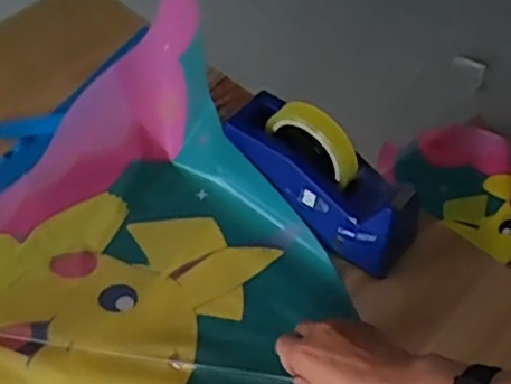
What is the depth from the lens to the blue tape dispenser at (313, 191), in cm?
68.0
